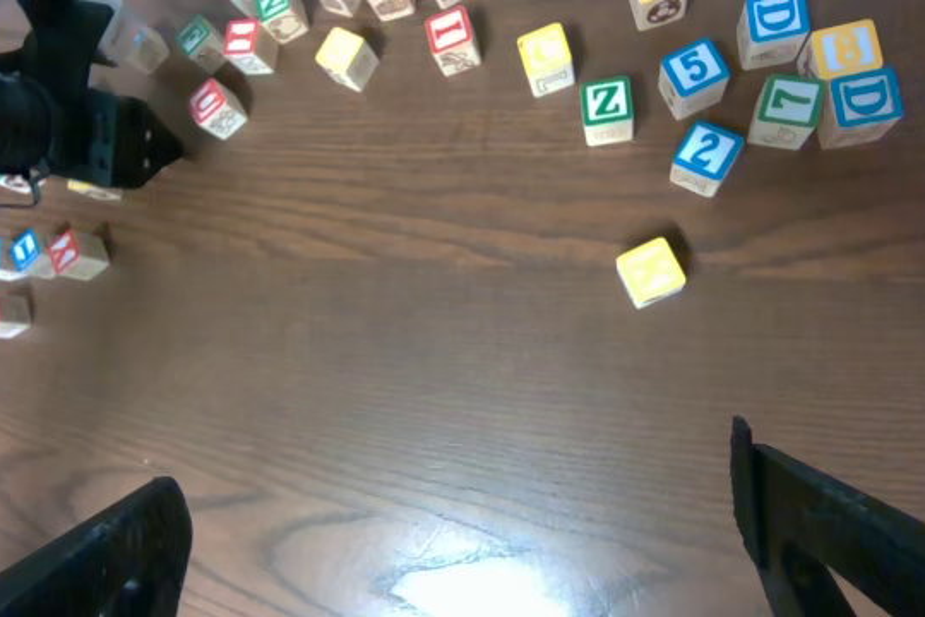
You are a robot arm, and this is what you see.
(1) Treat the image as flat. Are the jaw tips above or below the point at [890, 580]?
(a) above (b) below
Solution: a
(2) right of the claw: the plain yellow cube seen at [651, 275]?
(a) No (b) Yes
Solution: b
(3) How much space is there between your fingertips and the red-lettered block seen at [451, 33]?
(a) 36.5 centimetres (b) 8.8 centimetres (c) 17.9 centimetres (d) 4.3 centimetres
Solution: a
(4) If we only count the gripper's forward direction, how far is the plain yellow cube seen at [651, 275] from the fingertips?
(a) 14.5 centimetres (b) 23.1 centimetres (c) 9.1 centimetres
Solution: b
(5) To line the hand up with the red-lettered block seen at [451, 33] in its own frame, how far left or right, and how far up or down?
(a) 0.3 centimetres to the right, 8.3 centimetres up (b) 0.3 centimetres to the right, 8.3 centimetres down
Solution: a
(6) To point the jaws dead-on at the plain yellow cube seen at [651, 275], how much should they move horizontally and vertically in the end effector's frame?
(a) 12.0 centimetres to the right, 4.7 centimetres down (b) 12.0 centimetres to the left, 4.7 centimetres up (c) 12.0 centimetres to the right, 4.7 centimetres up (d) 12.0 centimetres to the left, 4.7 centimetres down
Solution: a
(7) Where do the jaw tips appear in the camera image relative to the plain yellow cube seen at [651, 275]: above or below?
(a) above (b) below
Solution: b
